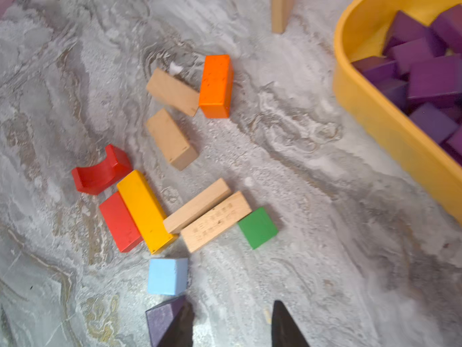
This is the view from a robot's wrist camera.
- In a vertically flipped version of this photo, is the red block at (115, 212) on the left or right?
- Left
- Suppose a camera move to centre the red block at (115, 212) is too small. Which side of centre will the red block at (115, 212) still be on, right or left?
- Left
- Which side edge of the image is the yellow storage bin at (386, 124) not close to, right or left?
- Left
